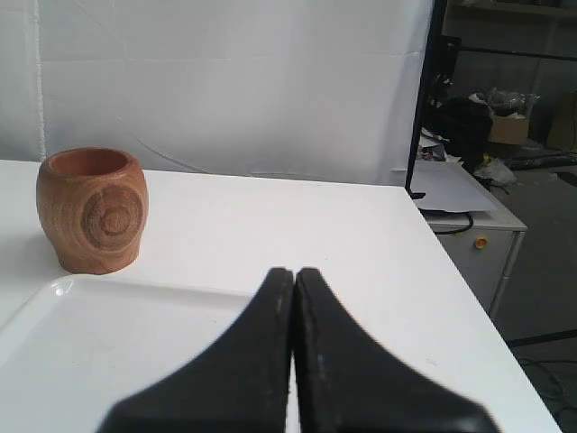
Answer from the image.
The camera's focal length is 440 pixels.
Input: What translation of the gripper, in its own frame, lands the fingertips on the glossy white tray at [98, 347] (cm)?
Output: left by 15.5 centimetres, down by 17.0 centimetres and forward by 20.3 centimetres
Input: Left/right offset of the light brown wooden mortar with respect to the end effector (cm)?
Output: left by 17.9 centimetres
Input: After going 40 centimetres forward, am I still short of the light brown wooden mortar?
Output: nope
